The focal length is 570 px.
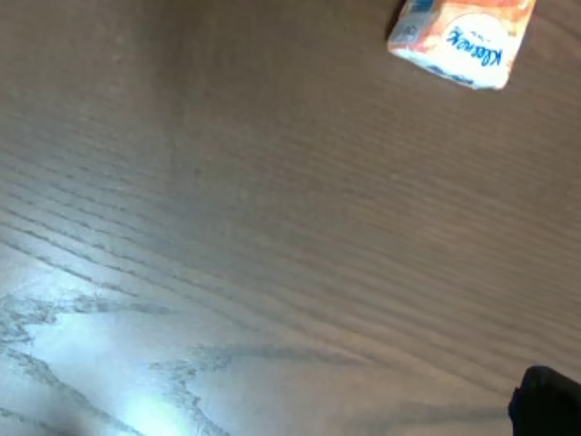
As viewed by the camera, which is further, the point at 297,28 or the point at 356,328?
the point at 356,328

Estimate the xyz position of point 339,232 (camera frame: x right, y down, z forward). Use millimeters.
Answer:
(24, 7, 295)

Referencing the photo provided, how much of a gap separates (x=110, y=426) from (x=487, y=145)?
243mm

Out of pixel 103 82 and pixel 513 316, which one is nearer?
pixel 103 82

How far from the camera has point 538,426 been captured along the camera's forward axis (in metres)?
0.093

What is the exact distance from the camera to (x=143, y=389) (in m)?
0.283

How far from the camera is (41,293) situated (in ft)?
0.860

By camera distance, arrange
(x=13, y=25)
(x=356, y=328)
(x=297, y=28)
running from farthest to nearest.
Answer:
(x=356, y=328) > (x=297, y=28) > (x=13, y=25)

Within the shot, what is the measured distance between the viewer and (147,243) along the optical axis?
0.271 meters

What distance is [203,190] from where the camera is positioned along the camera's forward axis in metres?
0.274

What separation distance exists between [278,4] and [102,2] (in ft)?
0.270

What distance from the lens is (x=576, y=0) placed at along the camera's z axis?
1.005 feet

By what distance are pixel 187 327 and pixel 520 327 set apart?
18.6cm

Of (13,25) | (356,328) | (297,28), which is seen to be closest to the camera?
(13,25)

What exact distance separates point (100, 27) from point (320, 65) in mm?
106

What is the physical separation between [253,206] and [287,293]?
4.9 centimetres

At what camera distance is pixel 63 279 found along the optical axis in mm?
264

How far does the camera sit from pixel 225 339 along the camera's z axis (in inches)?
11.40

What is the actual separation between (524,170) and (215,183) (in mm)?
166

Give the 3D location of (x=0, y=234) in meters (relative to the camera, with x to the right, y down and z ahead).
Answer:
(-0.136, 0.008, 0.253)

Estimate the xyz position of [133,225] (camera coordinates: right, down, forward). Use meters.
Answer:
(-0.076, 0.004, 0.268)

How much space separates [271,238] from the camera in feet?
0.940
